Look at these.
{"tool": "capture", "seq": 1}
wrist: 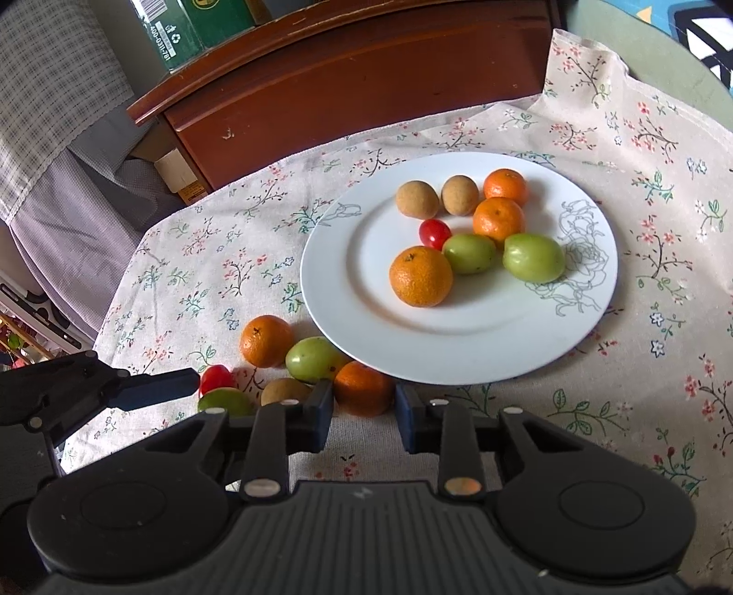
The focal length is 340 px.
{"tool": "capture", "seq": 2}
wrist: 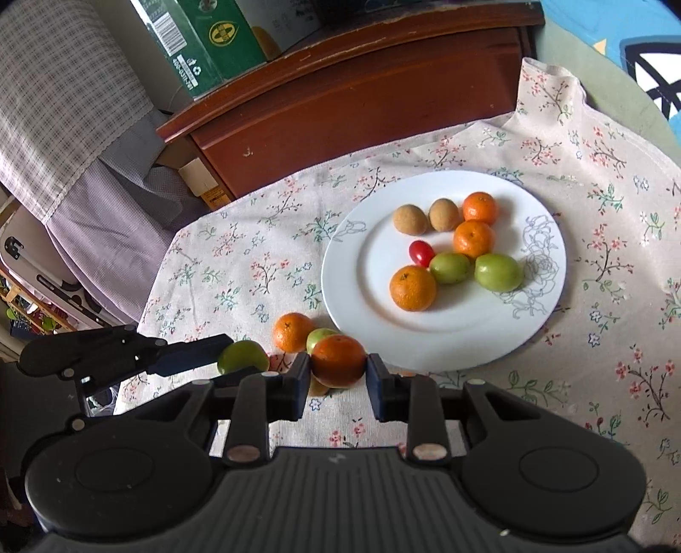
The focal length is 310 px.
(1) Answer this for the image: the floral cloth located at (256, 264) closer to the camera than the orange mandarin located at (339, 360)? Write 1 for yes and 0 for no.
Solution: 0
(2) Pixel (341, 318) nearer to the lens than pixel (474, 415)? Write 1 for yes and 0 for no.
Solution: 0
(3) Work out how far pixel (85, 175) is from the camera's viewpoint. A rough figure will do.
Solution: ~434 millimetres
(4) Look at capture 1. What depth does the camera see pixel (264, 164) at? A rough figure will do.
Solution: ~363 millimetres
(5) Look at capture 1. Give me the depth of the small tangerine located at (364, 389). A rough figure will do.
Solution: ~150 millimetres
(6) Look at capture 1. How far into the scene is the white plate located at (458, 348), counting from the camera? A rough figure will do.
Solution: ~161 millimetres
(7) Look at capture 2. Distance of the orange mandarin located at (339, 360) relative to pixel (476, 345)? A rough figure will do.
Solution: ~102 millimetres
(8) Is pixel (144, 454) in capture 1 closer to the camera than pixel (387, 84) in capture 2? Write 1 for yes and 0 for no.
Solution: 1
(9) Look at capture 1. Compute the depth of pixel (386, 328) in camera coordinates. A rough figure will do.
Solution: ~182 millimetres
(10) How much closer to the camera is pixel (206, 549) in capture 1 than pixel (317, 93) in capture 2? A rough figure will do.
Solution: 277 millimetres
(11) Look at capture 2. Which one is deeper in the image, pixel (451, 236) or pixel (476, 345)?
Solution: pixel (451, 236)
